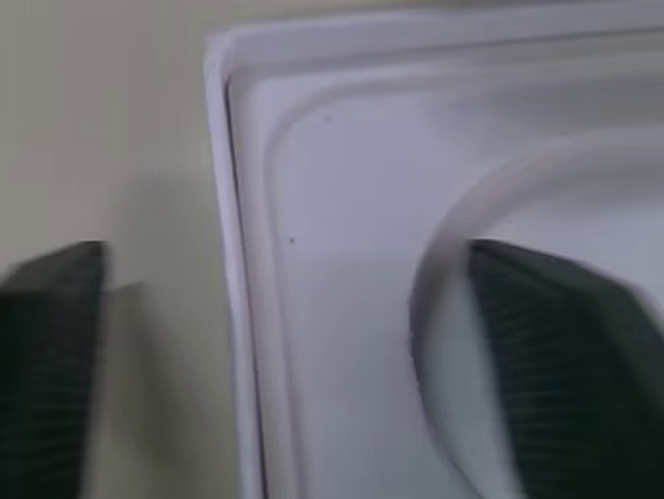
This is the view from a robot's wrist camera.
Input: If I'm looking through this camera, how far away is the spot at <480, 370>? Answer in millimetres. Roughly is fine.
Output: 105mm
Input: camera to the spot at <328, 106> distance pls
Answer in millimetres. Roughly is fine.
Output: 112mm
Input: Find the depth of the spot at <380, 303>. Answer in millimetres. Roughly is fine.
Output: 105mm
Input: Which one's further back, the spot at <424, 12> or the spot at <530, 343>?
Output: The spot at <424, 12>
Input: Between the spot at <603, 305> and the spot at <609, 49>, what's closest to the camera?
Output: The spot at <603, 305>
